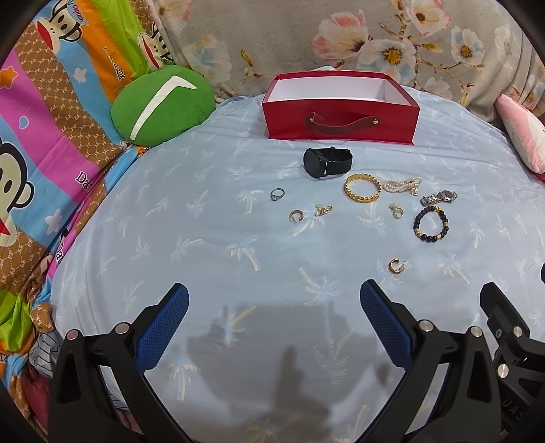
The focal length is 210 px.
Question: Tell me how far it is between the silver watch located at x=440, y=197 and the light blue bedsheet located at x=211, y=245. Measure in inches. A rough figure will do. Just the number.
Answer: 14

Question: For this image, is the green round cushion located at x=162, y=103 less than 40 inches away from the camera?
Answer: yes

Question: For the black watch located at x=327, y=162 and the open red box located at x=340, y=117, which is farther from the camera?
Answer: open red box

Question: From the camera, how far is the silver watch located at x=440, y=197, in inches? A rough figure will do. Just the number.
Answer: 10

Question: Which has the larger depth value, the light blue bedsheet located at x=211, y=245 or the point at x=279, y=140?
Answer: point at x=279, y=140

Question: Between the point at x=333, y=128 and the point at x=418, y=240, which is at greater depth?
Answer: point at x=333, y=128

